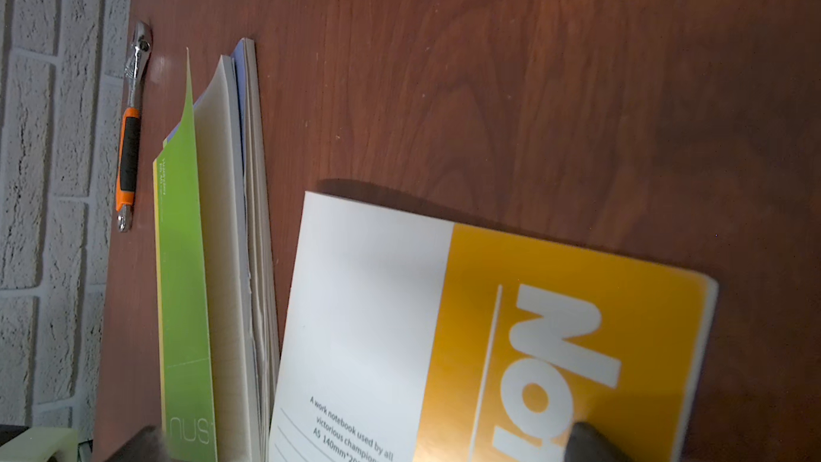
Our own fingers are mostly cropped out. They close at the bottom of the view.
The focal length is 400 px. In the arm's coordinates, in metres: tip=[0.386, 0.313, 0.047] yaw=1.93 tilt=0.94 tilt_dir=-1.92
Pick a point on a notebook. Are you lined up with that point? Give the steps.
Notebook: at (464, 338)
Where the gripper would land, going straight down: (458, 412)
Gap right in the picture ≈ 0.002 m
Gap up in the picture ≈ 0.020 m
Picture right, in the arm's axes = (cos(yaw), sin(yaw)) = (cos(1.93), sin(1.93)) = (-0.352, 0.936)
Picture up, in the arm's axes = (-sin(yaw), cos(yaw)) = (-0.936, -0.352)
Move = gap right × picture right + gap up × picture up = 0.002 × (-0.352, 0.936) + 0.020 × (-0.936, -0.352) = (-0.019, -0.005) m
Goal = tip + move = (0.386, 0.313) + (-0.019, -0.005) = (0.367, 0.308) m
Length of the move = √((-0.019)² + (-0.005)²) = 0.01965 m
Lined up (within 0.02 m)? 0.01965 < 0.02, so yes
